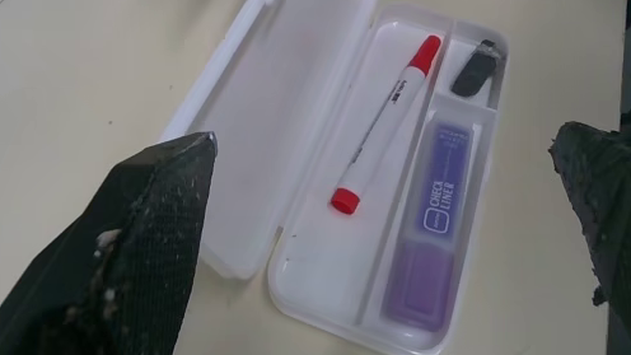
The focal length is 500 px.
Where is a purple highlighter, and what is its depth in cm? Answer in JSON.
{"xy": [419, 285], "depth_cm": 22.5}
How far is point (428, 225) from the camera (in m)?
0.238
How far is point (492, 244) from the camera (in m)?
0.248
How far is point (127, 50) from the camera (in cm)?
29.2
